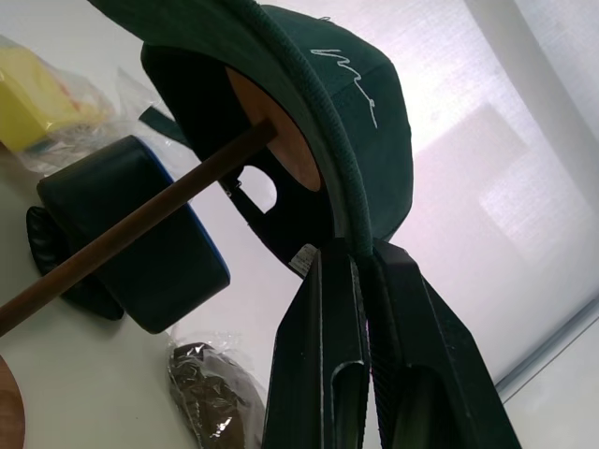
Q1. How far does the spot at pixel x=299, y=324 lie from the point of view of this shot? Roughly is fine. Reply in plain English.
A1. 7 centimeters or so.

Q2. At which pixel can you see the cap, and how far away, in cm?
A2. x=309, y=104, 8 centimeters

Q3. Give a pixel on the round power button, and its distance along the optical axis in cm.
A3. I don't see any round power button in this image.

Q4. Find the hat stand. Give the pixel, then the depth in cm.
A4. x=141, y=225, 19 centimeters

